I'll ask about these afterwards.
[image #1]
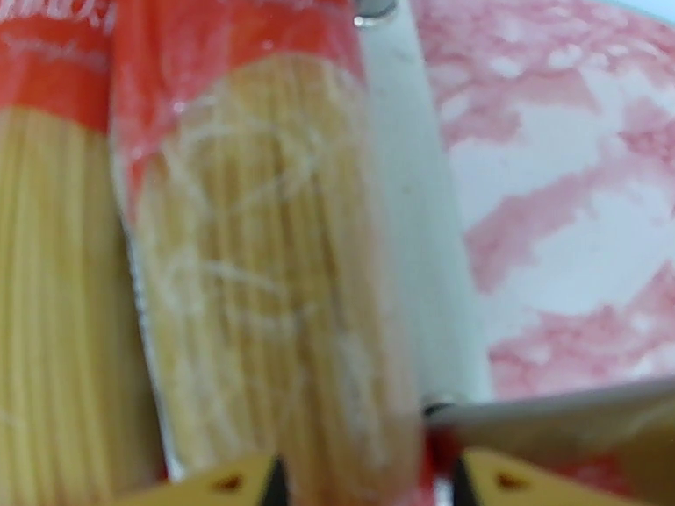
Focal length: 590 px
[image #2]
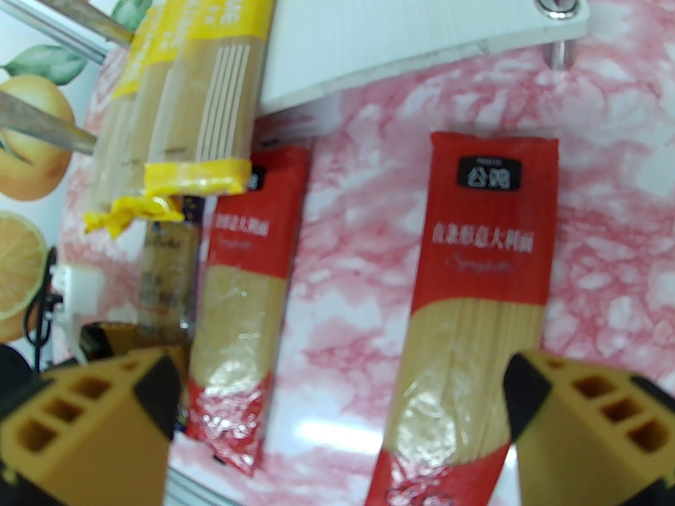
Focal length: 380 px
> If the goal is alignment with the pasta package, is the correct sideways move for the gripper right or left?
right
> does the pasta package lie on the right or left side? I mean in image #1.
left
